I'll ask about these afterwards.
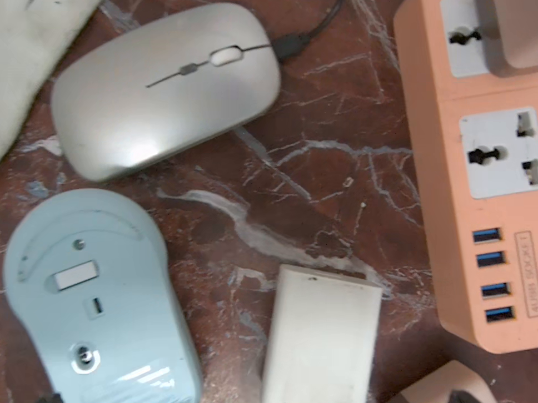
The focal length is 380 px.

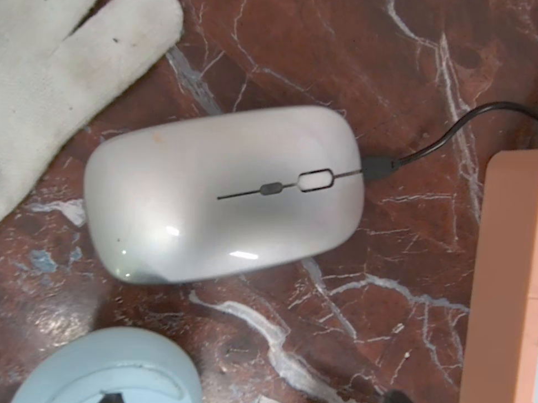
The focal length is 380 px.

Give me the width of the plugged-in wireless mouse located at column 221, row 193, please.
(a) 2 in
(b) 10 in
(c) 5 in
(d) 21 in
a
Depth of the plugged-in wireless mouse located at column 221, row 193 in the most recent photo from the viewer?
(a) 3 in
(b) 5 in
b
